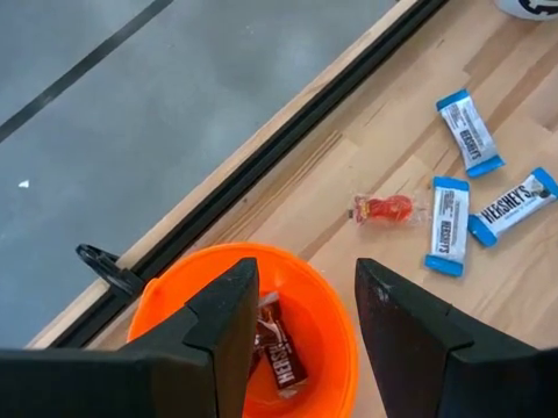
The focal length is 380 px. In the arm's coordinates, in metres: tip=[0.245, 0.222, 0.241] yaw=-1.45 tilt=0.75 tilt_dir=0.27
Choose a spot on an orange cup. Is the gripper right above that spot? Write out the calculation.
Orange cup: pixel (314, 312)
Spot straight below the gripper: (326, 326)
Gap right in the picture ~ -0.008 m
Gap up in the picture ~ 0.010 m
Picture right, in the arm's axes = (cos(yaw), sin(yaw)) = (cos(-1.45), sin(-1.45)) = (0.121, -0.993)
Picture up, in the arm's axes = (-sin(yaw), cos(yaw)) = (0.993, 0.121)
Move = gap right * picture right + gap up * picture up = -0.008 * (0.121, -0.993) + 0.010 * (0.993, 0.121) = (0.009, 0.009) m
Target = tip + move = (0.245, 0.222) + (0.009, 0.009) = (0.254, 0.231) m
Length of the move = sqrt(0.009**2 + 0.009**2) = 0.013 m
Lined up (within 0.02 m)? 0.013 < 0.02, so yes
